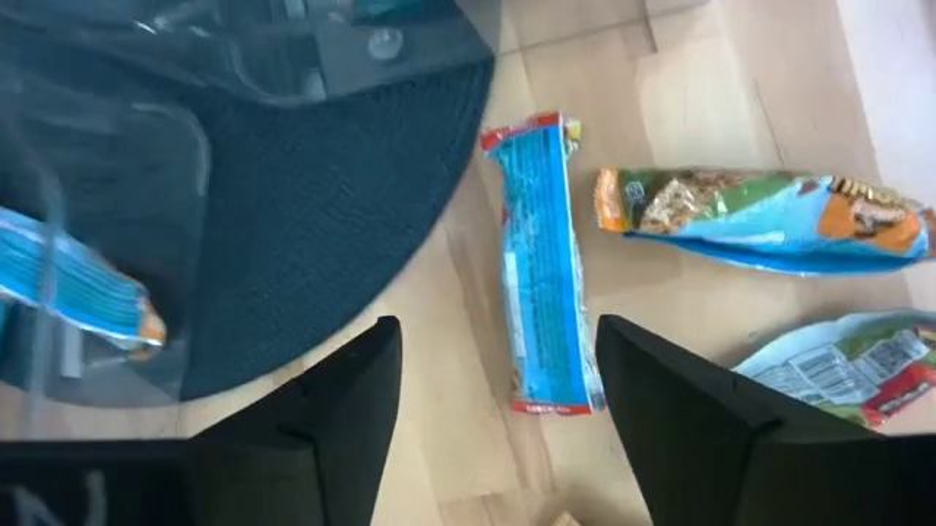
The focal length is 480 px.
<question>what's the forward distance to the tan-and-blue bar at pixel (x=761, y=219) from the fingertips along the tool axis
(in centimeters) No need to be exact.</question>
<answer>8 centimetres</answer>
<question>how far till the fingertips are even with the blue bar at pixel (x=544, y=285)
(in centimeters) No need to be exact.</question>
<answer>8 centimetres</answer>
<question>Work out how much the end effector should move sideways and vertically to point at the tan-and-blue bar at pixel (x=761, y=219). (in centimeters) No need to be exact.</question>
<answer>right: 10 centimetres, up: 1 centimetre</answer>
<question>Lateral offset direction of the blue bar at pixel (x=544, y=285) relative to the TCP: left or right?</question>
<answer>right</answer>
